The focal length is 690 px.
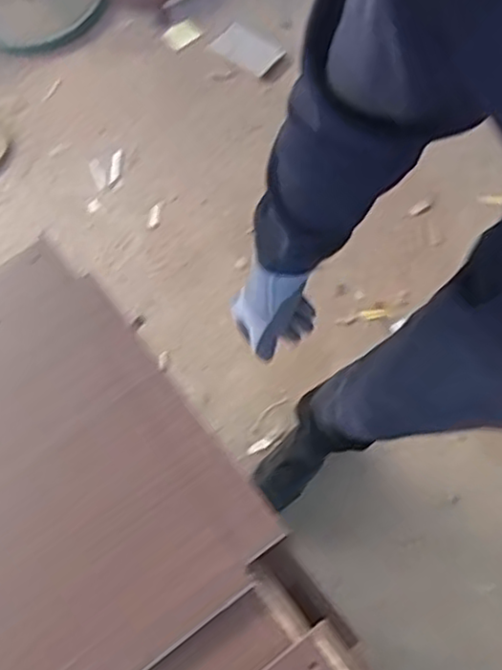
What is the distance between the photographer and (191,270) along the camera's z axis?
63.18 inches

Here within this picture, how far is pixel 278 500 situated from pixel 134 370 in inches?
17.44

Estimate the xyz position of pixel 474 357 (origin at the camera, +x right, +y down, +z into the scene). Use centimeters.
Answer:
(20.6, 2.1, 64.7)

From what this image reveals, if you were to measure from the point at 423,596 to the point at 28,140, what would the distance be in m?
1.431

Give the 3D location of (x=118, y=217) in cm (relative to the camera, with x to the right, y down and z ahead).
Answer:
(-32.8, -29.0, 167.7)

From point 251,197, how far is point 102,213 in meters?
0.368

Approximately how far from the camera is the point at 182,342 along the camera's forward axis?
1514mm

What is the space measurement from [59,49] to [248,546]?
157.5 centimetres

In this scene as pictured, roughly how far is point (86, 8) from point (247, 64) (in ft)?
1.749

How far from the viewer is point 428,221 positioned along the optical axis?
1543mm

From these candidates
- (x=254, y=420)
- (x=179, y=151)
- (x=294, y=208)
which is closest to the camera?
(x=294, y=208)

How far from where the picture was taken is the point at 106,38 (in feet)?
6.377

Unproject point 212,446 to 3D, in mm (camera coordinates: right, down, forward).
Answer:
(-56, 162, 1000)

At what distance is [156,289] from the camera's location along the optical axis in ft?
5.201

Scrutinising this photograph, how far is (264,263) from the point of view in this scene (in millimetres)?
680

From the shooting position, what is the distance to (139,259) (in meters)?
1.620

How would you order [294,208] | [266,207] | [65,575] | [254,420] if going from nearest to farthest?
1. [294,208]
2. [266,207]
3. [65,575]
4. [254,420]

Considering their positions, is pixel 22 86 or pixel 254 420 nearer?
pixel 254 420

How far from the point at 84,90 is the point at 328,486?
1.240 metres

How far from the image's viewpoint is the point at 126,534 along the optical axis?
3.140 feet

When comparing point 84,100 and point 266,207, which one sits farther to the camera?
point 84,100

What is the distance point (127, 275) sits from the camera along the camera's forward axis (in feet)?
5.257

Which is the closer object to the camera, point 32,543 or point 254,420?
point 32,543
